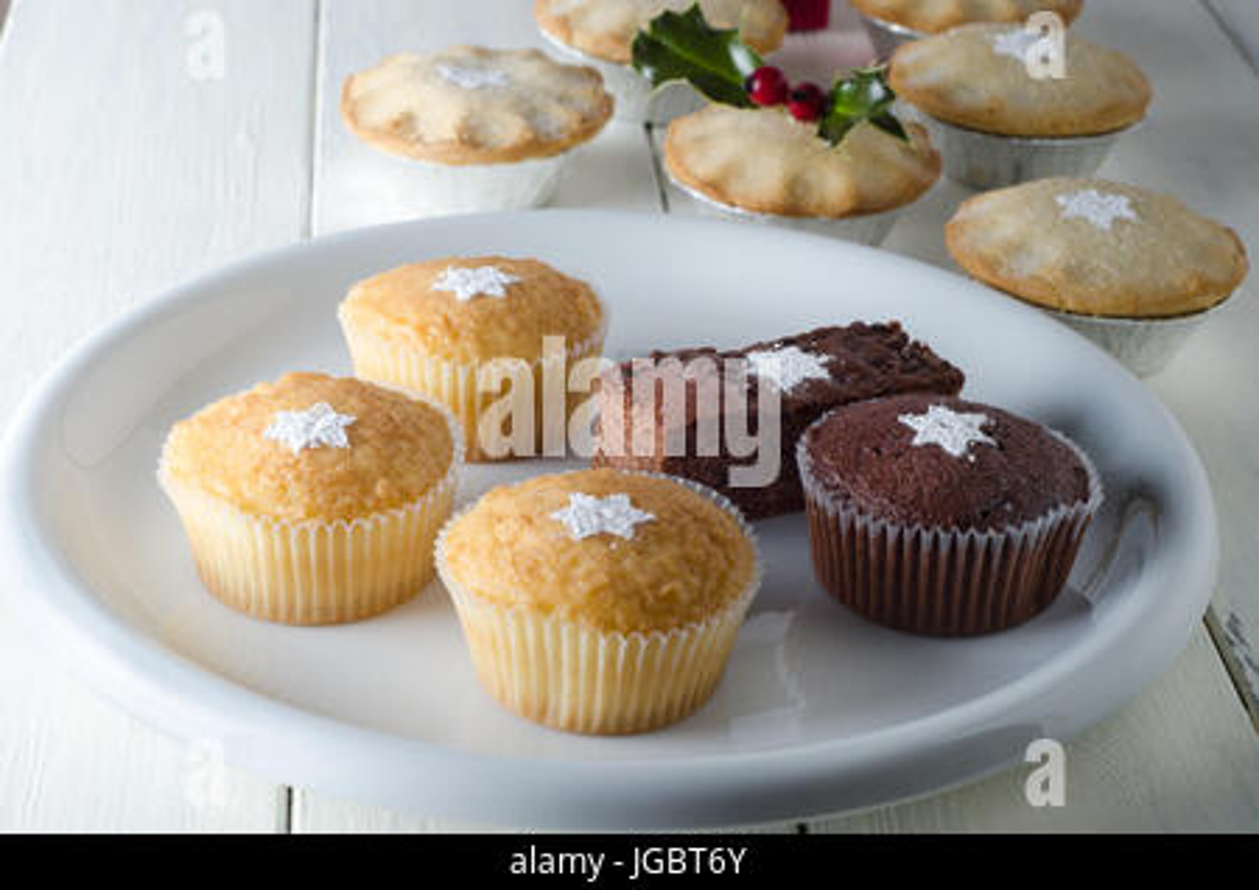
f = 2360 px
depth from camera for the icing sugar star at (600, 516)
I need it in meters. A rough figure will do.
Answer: Roughly 0.50 metres.
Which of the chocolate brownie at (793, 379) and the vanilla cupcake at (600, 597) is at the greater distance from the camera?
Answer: The chocolate brownie.
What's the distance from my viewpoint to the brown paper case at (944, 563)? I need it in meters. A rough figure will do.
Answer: Roughly 0.52 metres.
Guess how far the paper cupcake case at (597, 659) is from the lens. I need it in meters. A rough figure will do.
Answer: Roughly 0.49 metres.
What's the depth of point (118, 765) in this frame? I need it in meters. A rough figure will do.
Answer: Roughly 0.49 metres.
